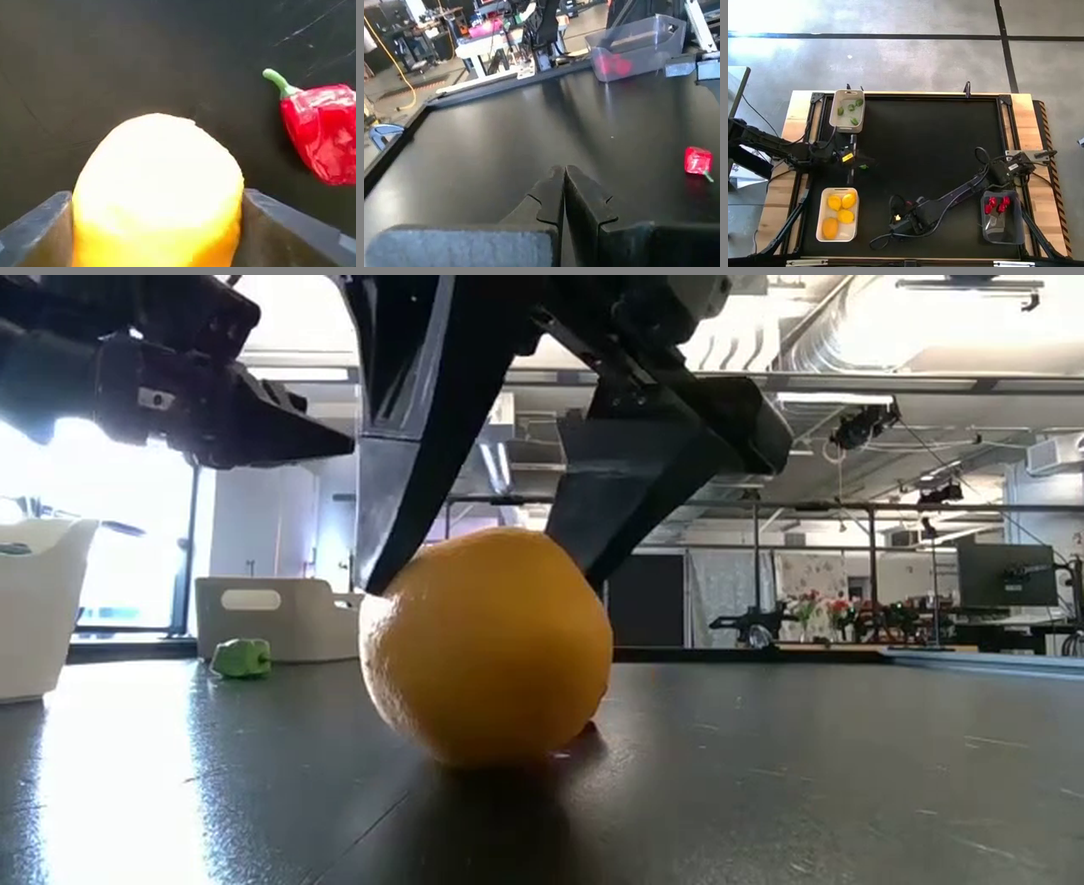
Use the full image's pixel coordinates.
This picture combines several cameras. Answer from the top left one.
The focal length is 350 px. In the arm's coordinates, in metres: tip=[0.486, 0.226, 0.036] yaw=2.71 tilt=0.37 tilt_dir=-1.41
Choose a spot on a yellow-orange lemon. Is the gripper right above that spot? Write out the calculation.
Yellow-orange lemon: pixel (156, 220)
Going straight down, the gripper lands at: (164, 205)
Error right in the image ≈ 0.000 m
Error up in the image ≈ 0.000 m
Image right, in the arm's axes = (cos(yaw), sin(yaw)) = (cos(2.71), sin(2.71)) = (-0.908, 0.418)
Image up, in the arm's axes = (-sin(yaw), cos(yaw)) = (-0.418, -0.908)
Move = error right * image right + error up * image up = 0.000 * (-0.908, 0.418) + 0.000 * (-0.418, -0.908) = (0.000, 0.000) m
Goal = tip + move = (0.486, 0.226) + (0.000, 0.000) = (0.486, 0.226) m
Distance to move = sqrt(0.000^2 + 0.000^2) = 0.000 m
Lined up (within 0.02 m)? 0.000 < 0.02, so yes
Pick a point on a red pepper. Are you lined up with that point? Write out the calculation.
Red pepper: pixel (330, 131)
Going straight down, the gripper lands at: (164, 205)
Error right in the image ≈ 0.051 m
Error up in the image ≈ 0.023 m
Image right, in the arm's axes = (cos(yaw), sin(yaw)) = (cos(2.71), sin(2.71)) = (-0.908, 0.418)
Image up, in the arm's axes = (-sin(yaw), cos(yaw)) = (-0.418, -0.908)
Move = error right * image right + error up * image up = 0.051 * (-0.908, 0.418) + 0.023 * (-0.418, -0.908) = (-0.056, 0.000) m
Goal = tip + move = (0.486, 0.226) + (-0.056, 0.000) = (0.430, 0.226) m
Distance to move = sqrt((-0.056)^2 + 0.000^2) = 0.056 m
Lined up (within 0.02 m)? 0.056 >= 0.02, so no
